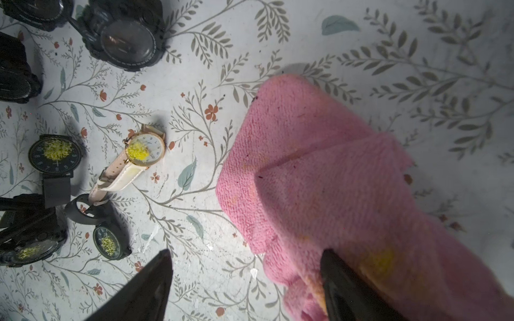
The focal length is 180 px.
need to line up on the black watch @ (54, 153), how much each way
21.3 cm left, 0.5 cm up

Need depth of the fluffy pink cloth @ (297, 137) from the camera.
12.4 cm

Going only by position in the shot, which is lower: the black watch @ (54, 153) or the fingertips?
The fingertips

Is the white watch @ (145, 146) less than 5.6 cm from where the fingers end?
No

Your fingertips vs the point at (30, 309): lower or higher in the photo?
Higher

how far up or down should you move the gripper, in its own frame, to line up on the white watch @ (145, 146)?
2.4 cm up

